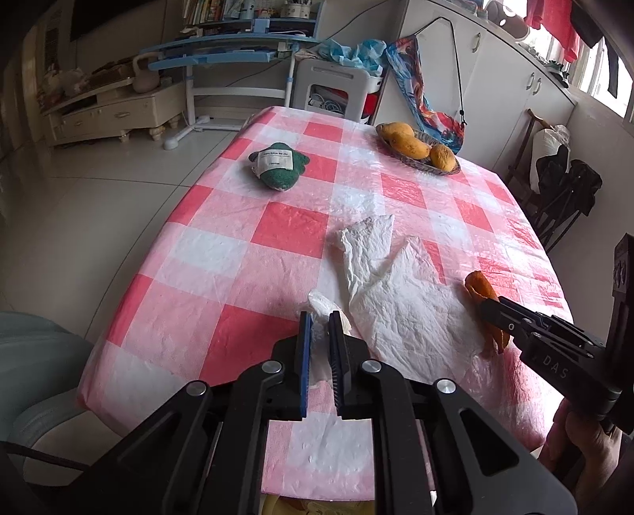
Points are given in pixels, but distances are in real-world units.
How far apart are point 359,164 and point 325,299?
21.8 cm

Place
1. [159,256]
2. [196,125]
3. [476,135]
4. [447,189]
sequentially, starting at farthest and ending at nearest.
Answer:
[196,125] → [476,135] → [447,189] → [159,256]

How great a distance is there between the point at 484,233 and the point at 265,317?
0.903ft

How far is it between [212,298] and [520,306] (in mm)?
235

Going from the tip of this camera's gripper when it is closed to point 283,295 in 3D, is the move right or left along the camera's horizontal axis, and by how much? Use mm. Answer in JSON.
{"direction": "left", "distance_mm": 21}

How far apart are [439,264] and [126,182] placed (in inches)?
47.87

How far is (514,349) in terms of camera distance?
15.5cm

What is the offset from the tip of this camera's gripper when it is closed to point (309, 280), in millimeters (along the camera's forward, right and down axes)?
(40, -4, -19)

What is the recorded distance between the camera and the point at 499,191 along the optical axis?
35.1 centimetres

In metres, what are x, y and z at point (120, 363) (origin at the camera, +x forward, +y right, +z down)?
(0.101, -0.117, 0.064)

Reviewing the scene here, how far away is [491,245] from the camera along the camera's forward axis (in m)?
0.243

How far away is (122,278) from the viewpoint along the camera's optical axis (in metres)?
0.563

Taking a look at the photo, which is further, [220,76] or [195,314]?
[220,76]

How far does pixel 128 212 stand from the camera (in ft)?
2.385

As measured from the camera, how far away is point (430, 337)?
15.1 centimetres

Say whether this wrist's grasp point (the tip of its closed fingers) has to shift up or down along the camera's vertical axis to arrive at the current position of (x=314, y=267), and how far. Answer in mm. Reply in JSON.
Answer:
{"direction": "up", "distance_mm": 27}

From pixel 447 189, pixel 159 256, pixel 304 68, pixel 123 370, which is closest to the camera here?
pixel 123 370

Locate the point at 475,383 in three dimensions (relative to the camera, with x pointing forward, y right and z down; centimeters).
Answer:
(13.4, 11.8, 9.3)

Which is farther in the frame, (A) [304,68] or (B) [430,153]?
(A) [304,68]

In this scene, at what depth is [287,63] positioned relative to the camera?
1.016 metres

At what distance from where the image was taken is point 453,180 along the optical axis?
12.87 inches

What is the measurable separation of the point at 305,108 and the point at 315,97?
7.6cm

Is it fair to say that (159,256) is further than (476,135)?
No

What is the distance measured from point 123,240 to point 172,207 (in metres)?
0.225

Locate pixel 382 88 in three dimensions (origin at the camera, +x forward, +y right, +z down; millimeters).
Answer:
(920, 317, -798)

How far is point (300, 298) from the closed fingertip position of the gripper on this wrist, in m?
0.032

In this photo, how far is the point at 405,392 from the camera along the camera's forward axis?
6.3 cm
